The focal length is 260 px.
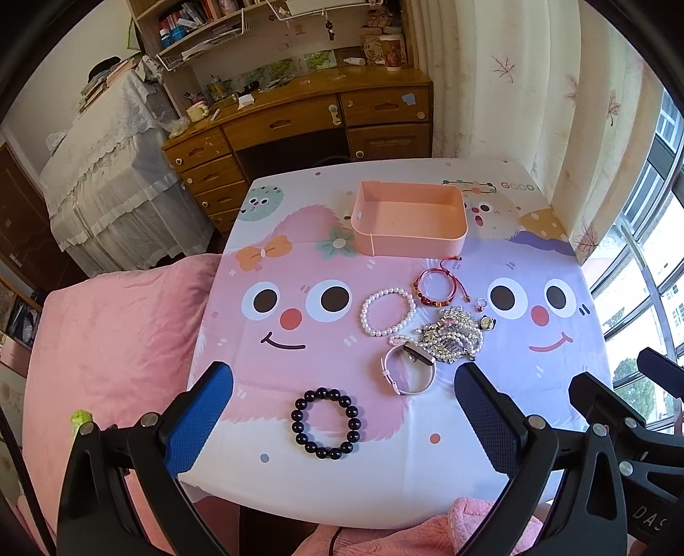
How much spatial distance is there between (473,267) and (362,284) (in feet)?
0.565

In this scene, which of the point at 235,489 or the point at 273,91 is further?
the point at 273,91

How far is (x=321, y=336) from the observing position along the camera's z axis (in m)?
0.355

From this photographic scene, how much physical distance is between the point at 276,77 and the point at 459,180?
1255mm

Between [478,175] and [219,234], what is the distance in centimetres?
141.5

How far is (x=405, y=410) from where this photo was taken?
0.284 metres

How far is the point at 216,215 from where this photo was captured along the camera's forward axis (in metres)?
1.279

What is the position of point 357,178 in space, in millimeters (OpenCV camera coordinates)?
(34, -236, 518)

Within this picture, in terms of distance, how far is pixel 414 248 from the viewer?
0.372 m

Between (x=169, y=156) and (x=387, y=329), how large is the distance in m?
1.252

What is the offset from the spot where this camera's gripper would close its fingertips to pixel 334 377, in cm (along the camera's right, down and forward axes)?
(-0.7, 7.5, 19.2)

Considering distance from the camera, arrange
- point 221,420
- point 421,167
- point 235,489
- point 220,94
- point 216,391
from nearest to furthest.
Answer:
1. point 216,391
2. point 235,489
3. point 221,420
4. point 421,167
5. point 220,94

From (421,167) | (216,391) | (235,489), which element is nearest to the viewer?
(216,391)

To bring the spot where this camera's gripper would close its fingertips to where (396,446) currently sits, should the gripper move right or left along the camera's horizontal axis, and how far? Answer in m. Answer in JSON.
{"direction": "right", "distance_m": 0.065}

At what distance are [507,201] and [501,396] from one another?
0.480 metres

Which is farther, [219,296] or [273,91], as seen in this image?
[273,91]

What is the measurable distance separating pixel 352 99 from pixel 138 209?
119.2 centimetres

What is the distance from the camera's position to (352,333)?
1.141 feet

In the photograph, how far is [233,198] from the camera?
1.193m

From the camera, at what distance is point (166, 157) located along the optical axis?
0.927 meters

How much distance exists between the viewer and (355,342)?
34.1 cm

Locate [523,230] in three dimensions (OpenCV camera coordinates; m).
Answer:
(0.323, -0.106, 0.377)

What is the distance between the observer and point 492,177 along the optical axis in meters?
0.458

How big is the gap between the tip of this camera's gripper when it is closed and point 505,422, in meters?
0.085

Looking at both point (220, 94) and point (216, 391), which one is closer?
point (216, 391)

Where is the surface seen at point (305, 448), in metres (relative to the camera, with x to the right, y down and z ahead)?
(-0.043, 0.188, 0.272)

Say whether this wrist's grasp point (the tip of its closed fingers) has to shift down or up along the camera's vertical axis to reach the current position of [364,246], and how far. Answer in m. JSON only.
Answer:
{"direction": "up", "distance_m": 0.100}
